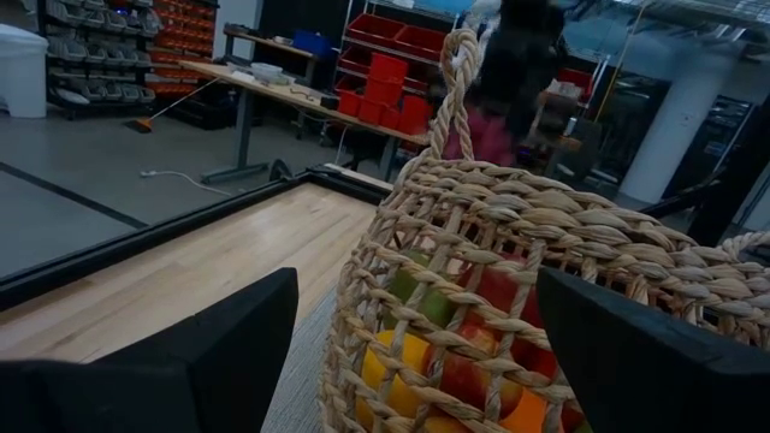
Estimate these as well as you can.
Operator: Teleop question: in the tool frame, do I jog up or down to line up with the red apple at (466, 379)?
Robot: down
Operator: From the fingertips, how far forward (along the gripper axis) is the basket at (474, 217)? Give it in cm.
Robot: about 8.7 cm
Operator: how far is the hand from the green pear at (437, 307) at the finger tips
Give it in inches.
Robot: about 2.9 in
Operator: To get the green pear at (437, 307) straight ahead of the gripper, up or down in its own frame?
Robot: down
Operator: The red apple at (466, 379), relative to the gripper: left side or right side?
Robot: right
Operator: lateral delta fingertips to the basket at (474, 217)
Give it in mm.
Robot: 33 mm right
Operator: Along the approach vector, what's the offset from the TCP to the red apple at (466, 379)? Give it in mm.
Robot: about 32 mm
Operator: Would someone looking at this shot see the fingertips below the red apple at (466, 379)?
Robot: no
